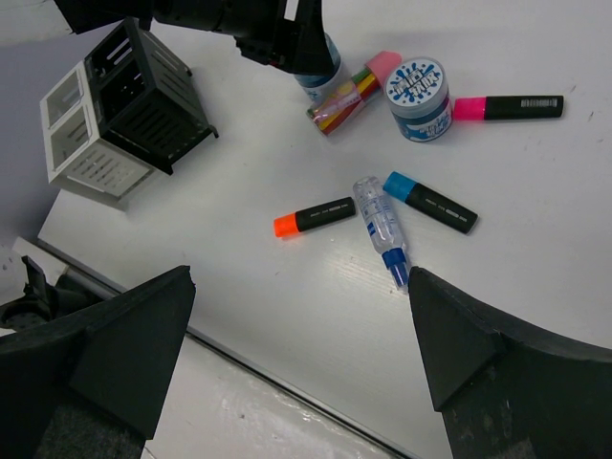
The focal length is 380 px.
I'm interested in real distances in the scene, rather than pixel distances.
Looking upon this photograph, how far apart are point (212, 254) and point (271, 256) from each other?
0.096 meters

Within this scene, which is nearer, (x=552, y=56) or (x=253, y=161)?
(x=552, y=56)

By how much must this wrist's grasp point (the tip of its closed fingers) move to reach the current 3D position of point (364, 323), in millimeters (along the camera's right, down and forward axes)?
(60, 85, 254)

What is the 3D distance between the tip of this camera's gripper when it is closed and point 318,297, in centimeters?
29.4

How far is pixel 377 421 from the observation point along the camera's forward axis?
0.369 m

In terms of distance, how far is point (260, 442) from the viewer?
409 mm

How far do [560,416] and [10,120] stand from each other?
901 mm

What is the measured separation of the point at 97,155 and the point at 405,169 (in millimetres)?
427

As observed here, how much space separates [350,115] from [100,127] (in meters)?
0.340

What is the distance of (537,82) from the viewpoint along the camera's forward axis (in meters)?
0.402

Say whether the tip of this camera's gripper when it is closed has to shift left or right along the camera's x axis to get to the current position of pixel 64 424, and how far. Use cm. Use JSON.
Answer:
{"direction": "left", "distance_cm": 4.5}

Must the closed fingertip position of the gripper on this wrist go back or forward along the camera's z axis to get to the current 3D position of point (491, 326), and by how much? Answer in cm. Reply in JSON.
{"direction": "back", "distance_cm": 6.4}

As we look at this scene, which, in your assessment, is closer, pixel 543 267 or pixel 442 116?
pixel 543 267

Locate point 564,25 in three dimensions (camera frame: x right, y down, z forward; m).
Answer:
(0.275, -0.221, 0.408)

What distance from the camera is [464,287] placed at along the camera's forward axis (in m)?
0.372

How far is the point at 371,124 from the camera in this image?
47.5 cm

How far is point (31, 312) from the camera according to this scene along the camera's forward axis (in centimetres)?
48.2

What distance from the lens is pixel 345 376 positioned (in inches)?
15.55

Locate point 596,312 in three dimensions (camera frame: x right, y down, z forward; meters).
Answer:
(0.243, 0.074, 0.320)

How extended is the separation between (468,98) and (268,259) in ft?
1.011

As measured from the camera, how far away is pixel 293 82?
557 mm

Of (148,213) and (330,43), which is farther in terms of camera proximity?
(148,213)

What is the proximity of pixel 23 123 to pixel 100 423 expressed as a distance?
83.4 cm

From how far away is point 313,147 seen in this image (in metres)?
0.505

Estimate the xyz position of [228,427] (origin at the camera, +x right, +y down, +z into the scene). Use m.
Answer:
(-0.100, 0.232, 0.430)

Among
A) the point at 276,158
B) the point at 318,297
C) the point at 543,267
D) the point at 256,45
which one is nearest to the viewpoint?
the point at 543,267

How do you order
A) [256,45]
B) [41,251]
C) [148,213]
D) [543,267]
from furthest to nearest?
[41,251] > [148,213] > [256,45] > [543,267]
